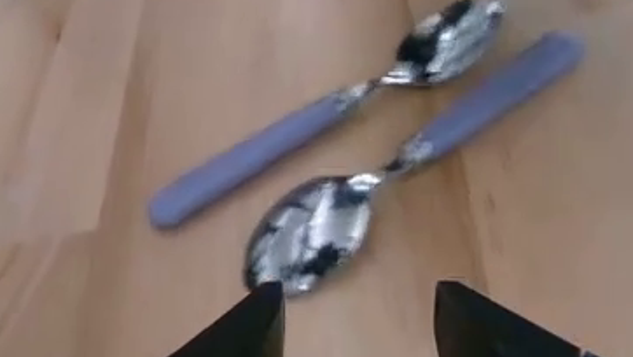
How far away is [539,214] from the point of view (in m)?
0.20

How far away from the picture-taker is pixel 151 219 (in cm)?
22.0

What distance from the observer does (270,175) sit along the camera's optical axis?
0.743ft

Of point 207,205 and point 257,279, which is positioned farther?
point 207,205

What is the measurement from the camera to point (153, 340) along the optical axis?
191 mm

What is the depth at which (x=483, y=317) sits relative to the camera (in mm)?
87

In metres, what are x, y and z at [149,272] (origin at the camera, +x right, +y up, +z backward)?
(-0.062, -0.035, -0.208)

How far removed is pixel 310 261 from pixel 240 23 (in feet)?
0.49

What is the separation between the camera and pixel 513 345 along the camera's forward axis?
0.253ft

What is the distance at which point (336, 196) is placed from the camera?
20.5 centimetres

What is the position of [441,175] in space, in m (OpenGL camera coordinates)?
(0.047, 0.001, -0.213)

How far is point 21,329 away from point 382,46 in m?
0.19

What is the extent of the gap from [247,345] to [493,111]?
0.17 metres

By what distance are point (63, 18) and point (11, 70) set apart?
1.75 inches

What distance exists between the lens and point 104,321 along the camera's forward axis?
0.652 feet

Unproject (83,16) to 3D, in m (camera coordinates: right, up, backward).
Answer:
(-0.132, 0.091, -0.322)

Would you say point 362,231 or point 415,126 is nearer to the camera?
point 362,231

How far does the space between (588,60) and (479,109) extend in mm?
55

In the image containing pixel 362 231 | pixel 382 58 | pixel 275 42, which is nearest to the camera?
pixel 362 231

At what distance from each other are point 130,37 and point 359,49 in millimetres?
125

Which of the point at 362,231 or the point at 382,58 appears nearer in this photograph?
the point at 362,231

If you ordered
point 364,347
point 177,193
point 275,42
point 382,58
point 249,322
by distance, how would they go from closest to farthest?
1. point 249,322
2. point 364,347
3. point 177,193
4. point 382,58
5. point 275,42

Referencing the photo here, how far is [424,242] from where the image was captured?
197 millimetres
